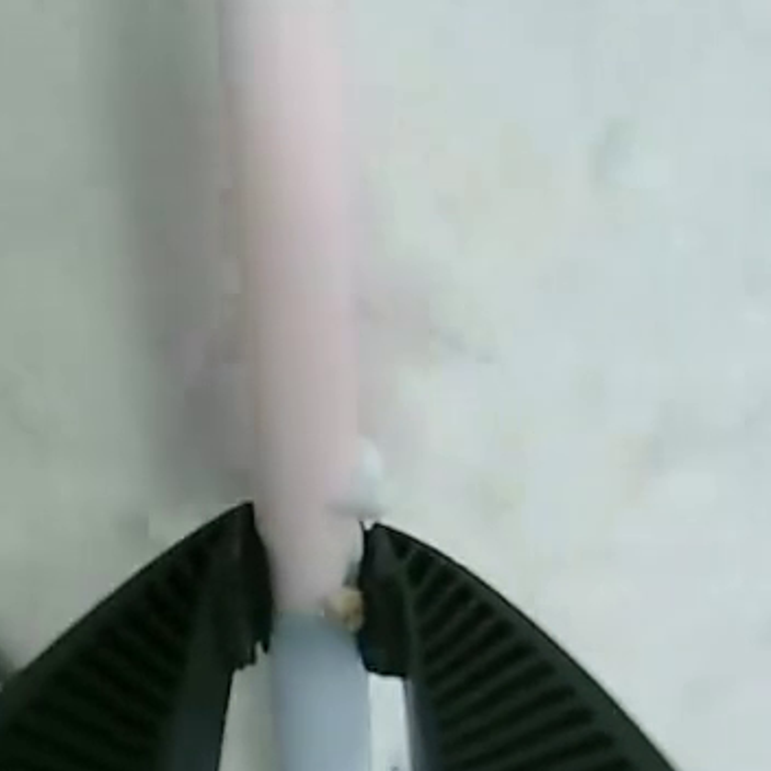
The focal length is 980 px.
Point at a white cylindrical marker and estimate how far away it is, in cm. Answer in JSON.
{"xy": [283, 82], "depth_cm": 10.9}
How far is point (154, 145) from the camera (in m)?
0.125
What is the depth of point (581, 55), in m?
0.125
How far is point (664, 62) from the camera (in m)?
0.126
